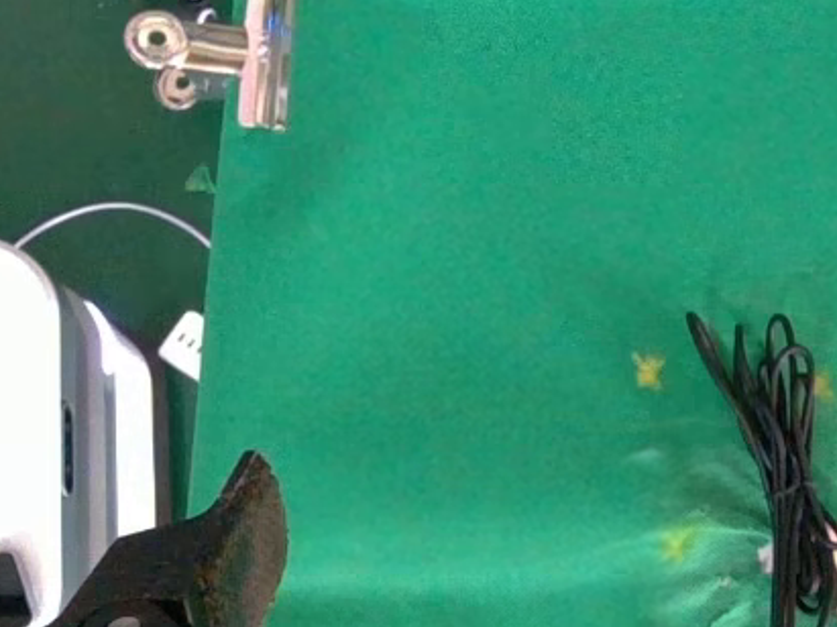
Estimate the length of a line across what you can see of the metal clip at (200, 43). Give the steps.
Real span ~ 6.3 cm
Endpoints: (124, 38), (291, 51)
Span in the image = sqrt((291 - 124)**2 + (51 - 38)**2) = 168 px
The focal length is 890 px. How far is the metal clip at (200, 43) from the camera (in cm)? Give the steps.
Distance = focal length * real span / span in the image = 890 * 6.3 / 168 = 33.4 cm
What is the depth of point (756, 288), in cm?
36.0
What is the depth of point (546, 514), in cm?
33.8
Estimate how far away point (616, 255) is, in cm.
36.2
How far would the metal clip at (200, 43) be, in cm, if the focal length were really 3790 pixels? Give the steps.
Distance = focal length * real span / span in the image = 3790 * 6.3 / 168 = 142.1 cm
